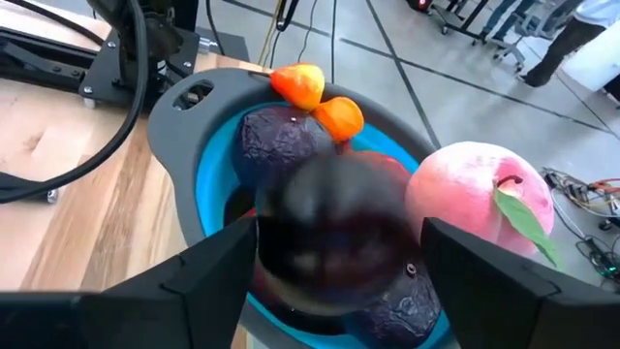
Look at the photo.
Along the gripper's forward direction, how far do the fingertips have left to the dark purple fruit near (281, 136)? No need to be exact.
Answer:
8 centimetres
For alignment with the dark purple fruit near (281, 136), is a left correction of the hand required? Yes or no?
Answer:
Yes
